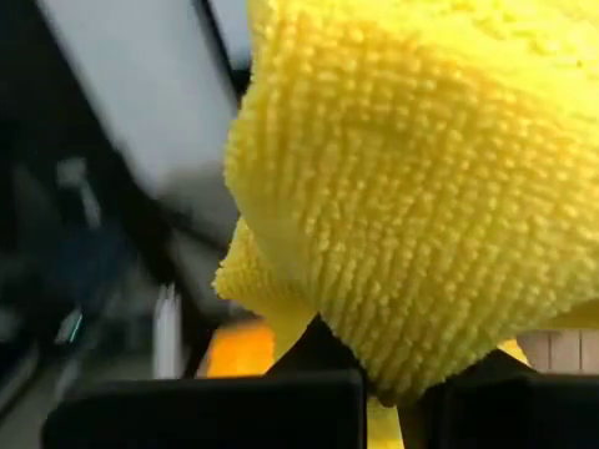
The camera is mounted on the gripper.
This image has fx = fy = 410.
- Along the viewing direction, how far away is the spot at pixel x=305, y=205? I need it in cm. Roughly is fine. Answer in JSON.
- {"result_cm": 7}
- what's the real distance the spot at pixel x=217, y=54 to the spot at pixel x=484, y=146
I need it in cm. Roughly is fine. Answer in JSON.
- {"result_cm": 363}
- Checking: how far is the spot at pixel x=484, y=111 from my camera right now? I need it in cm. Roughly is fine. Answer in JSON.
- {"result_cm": 6}
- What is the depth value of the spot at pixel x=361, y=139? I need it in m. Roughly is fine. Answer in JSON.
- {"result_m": 0.07}
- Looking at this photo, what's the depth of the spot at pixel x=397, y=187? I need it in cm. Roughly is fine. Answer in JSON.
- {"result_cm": 7}
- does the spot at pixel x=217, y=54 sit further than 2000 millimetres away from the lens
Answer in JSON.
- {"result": true}
